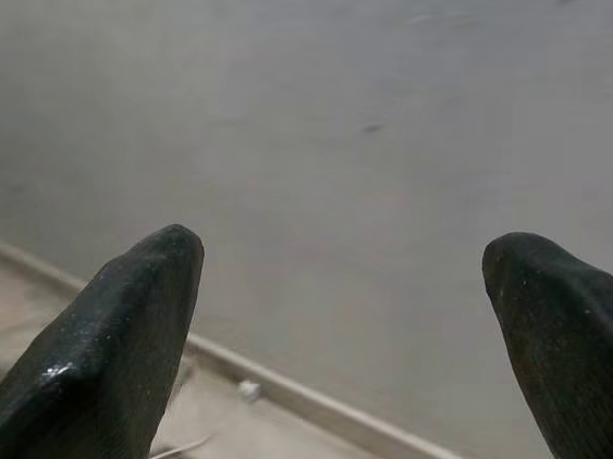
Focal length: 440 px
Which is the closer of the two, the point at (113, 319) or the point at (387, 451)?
point at (113, 319)
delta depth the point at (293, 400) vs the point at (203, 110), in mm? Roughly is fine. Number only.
145
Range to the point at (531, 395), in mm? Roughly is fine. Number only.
82
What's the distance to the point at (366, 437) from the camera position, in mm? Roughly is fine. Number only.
879
